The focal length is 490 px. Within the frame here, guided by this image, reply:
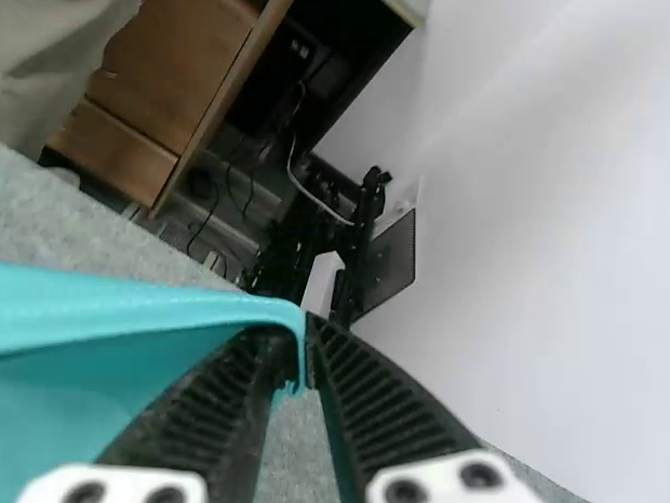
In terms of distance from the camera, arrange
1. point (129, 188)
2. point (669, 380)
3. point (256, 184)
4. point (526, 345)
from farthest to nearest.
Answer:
point (256, 184) → point (129, 188) → point (526, 345) → point (669, 380)

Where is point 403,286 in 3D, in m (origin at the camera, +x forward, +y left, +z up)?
(0.944, -0.132, -0.067)

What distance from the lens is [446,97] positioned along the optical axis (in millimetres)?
1106

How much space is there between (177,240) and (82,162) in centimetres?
24.6

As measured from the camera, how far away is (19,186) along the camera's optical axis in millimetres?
354

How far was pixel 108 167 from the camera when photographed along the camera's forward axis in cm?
98.2

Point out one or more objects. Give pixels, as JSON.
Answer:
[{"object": "teal shirt", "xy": [92, 352]}]

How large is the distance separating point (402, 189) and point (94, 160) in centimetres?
67.2

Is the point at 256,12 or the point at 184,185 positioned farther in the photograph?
the point at 184,185

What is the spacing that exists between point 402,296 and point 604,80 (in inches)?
19.14

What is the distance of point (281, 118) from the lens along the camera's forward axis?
1.204 metres

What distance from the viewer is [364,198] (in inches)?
48.35

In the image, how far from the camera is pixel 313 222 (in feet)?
3.894

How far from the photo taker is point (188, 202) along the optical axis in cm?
114.6

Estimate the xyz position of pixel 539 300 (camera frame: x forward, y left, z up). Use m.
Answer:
(0.648, -0.269, -0.064)

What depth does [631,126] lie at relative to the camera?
2.205 ft

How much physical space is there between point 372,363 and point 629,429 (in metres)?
0.476
